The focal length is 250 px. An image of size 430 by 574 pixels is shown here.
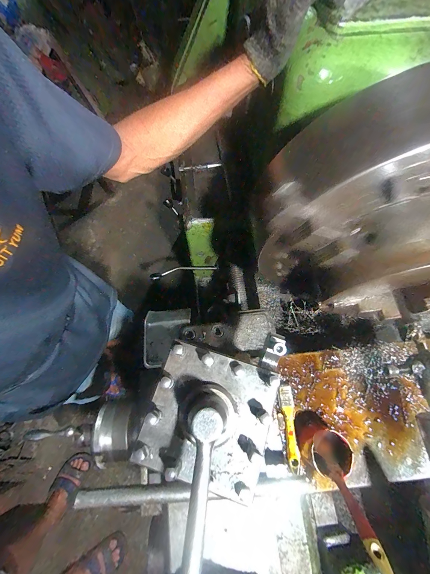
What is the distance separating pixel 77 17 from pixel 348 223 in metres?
2.081

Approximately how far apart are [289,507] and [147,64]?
7.685 ft

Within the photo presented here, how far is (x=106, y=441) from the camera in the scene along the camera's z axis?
423 mm

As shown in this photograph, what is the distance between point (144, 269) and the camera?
1.491 m

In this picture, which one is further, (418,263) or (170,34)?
(170,34)

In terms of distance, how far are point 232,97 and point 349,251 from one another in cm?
28.1

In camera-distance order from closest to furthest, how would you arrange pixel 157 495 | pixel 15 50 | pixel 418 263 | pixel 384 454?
pixel 15 50 < pixel 418 263 < pixel 157 495 < pixel 384 454

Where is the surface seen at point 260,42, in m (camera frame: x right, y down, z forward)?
(0.059, -0.316, 0.324)

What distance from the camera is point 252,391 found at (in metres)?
0.295

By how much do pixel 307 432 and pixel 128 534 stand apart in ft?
3.749

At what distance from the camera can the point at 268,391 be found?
0.965 ft

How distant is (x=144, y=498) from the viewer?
322mm

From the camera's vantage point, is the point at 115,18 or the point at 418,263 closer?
the point at 418,263

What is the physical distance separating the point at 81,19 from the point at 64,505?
8.130 ft

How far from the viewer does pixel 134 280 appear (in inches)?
57.00

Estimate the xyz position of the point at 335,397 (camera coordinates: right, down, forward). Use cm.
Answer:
(21.1, 19.3, 43.7)

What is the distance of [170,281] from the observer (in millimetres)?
1455

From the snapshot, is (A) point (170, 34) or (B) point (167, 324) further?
(A) point (170, 34)

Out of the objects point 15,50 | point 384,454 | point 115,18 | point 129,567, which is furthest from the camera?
point 115,18

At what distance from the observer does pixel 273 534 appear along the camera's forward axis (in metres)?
0.405

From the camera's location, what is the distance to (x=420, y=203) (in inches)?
11.49

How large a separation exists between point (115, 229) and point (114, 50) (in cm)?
119.7

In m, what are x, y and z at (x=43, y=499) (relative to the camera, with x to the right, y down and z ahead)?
(-0.701, 0.871, 1.024)
